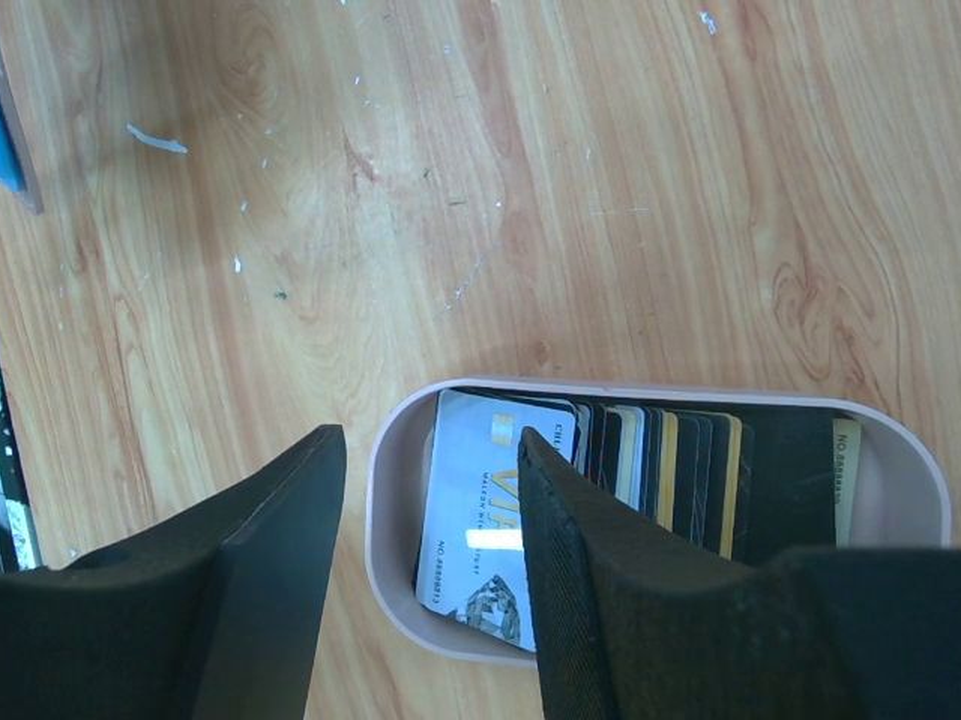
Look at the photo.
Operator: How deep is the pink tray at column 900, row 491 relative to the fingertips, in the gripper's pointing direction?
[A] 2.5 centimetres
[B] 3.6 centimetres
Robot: A
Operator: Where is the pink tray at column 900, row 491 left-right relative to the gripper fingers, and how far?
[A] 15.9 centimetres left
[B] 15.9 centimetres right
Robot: B
